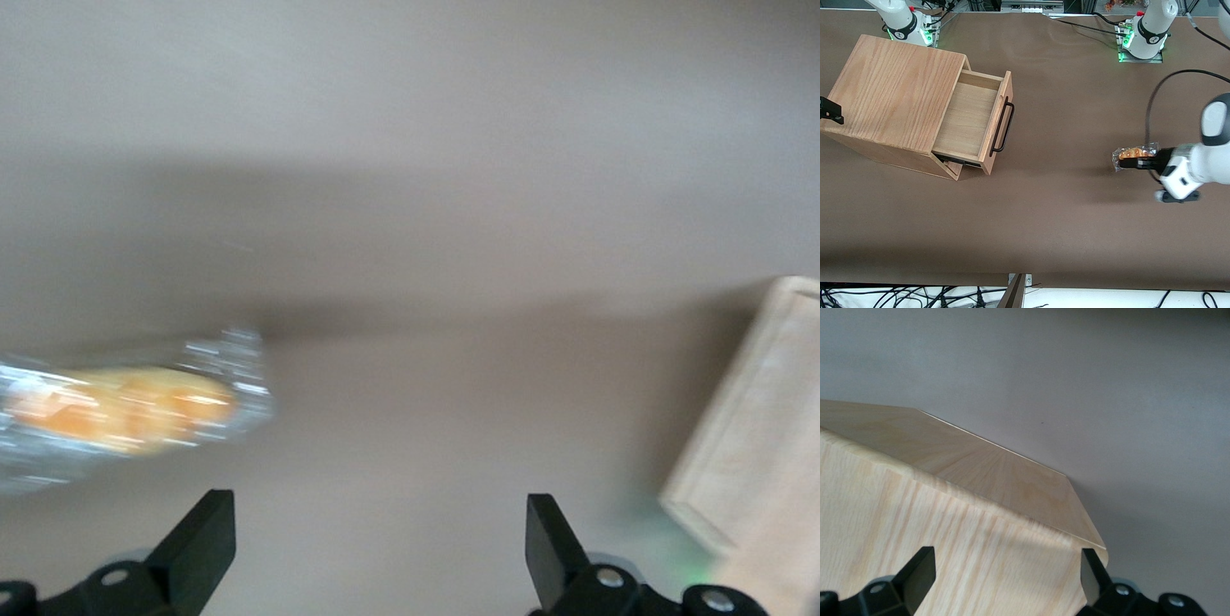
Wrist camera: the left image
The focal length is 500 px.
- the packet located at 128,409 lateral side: left
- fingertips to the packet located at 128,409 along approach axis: 19.5 cm
